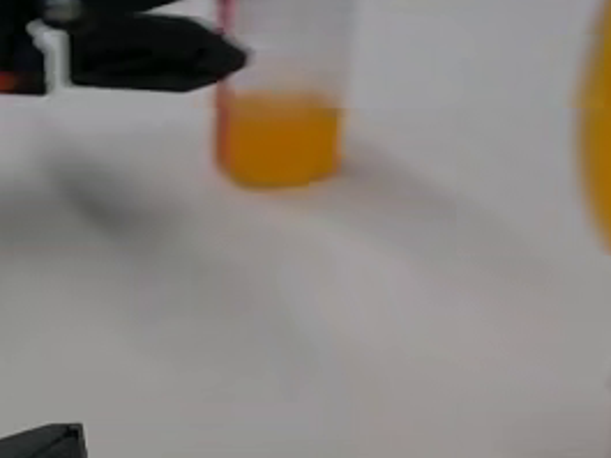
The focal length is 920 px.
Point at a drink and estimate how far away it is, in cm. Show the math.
Location: (280, 134)
Edge pixels: (220, 139), (337, 139)
Apparent span = 337 - 220 = 117 px
Physical span ≈ 5.4 cm
Distance from the camera = focal length * physical span / apparent span = 920 * 5.4 / 117 = 42.5 cm
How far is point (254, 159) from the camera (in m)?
0.419
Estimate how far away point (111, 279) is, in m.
0.342
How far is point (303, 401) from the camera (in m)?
0.291
